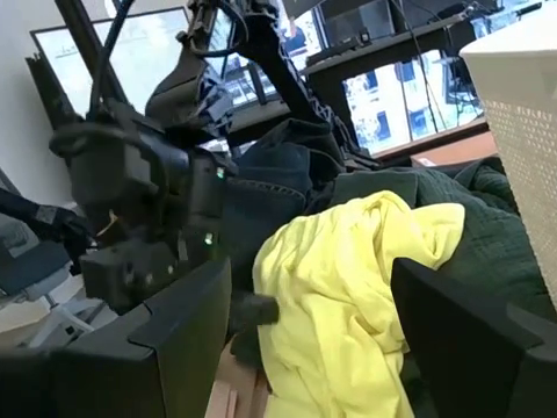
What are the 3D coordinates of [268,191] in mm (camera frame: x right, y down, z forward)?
(-13, -23, 493)

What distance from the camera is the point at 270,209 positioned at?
1.598ft

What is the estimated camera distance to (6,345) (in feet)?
9.38

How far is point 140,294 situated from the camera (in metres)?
0.26

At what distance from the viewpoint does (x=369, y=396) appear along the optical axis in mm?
240

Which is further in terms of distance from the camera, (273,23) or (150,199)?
(273,23)

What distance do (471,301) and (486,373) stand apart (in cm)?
1.4

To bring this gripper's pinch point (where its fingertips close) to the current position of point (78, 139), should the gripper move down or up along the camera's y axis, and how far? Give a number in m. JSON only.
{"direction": "up", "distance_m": 0.066}

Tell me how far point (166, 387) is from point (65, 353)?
2.8cm

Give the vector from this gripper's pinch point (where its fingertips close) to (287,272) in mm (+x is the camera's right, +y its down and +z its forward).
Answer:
(-3, 39, 242)

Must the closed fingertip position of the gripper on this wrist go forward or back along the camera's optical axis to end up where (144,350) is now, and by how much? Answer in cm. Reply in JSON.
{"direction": "back", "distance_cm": 5.2}

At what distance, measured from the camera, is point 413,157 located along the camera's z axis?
747 millimetres

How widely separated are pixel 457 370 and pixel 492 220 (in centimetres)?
25.9

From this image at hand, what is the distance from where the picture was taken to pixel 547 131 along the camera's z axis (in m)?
0.15

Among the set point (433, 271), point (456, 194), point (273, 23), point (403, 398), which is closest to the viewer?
point (433, 271)

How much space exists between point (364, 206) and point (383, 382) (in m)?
0.17

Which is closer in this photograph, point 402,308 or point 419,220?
point 402,308

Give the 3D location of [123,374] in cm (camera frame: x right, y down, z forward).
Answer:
(-1.9, 2.1, 4.7)

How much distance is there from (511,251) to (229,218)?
316mm

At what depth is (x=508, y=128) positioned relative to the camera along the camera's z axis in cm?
18.2

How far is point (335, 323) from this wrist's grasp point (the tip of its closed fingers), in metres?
0.18

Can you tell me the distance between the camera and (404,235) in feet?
1.03

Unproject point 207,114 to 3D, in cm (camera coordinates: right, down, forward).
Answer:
(-5.9, -7.8, 31.2)

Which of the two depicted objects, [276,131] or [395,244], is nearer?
[395,244]

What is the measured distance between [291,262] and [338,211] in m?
0.07

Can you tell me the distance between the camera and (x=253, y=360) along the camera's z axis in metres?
0.37

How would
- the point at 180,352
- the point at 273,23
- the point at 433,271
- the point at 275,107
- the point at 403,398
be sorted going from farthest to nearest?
the point at 275,107 → the point at 273,23 → the point at 403,398 → the point at 433,271 → the point at 180,352
